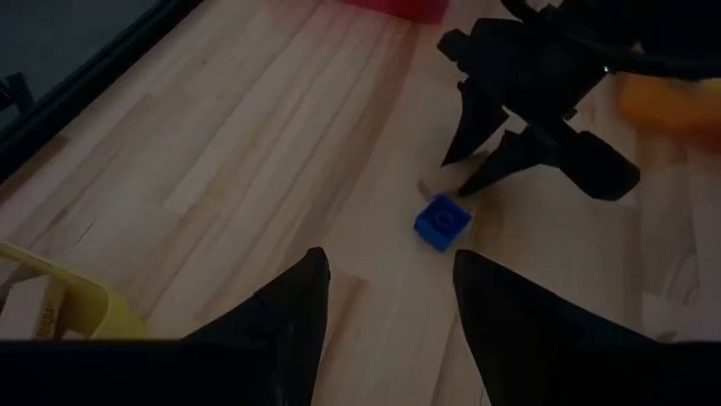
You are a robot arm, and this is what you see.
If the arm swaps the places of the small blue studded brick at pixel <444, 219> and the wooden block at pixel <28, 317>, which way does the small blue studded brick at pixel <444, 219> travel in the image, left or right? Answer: left
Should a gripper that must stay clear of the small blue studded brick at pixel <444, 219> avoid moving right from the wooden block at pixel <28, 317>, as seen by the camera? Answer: yes
